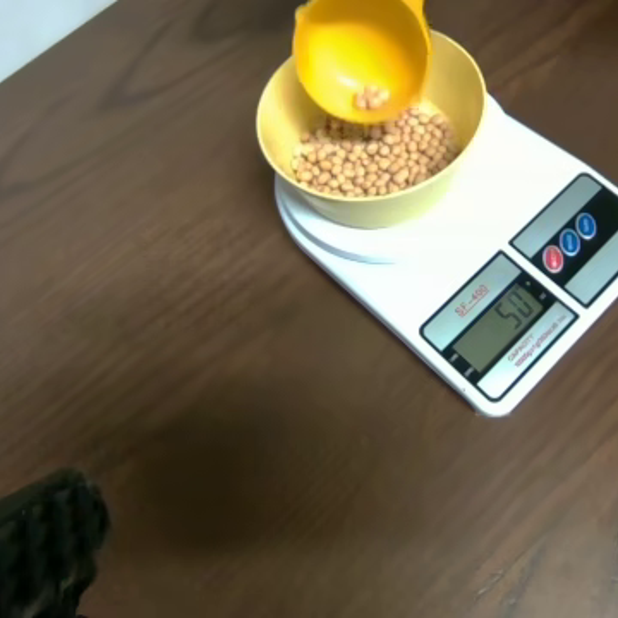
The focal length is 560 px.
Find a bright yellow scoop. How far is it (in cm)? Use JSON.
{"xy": [363, 62], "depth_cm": 28.3}
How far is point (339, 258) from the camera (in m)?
0.316
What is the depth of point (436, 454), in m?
0.285
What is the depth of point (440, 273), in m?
0.306
